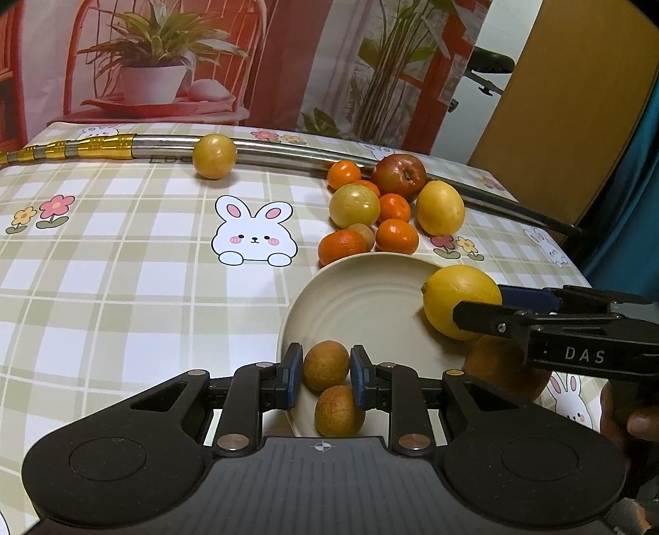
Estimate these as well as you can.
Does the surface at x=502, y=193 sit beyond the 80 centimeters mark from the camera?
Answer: nope
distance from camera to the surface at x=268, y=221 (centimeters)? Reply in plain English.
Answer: Measured from the camera, the surface at x=268, y=221 is 26.7 centimeters away.
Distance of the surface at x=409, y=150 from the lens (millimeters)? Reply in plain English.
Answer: Along the camera's viewing axis, the surface at x=409, y=150 is 759 millimeters out.
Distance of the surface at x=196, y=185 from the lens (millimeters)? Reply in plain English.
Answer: The z-distance from the camera to the surface at x=196, y=185 is 278 millimeters.
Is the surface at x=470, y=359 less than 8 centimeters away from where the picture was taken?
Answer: nope
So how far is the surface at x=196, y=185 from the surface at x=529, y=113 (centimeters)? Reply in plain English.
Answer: The surface at x=529, y=113 lies at a distance from the surface at x=196, y=185 of about 68.7 centimeters.
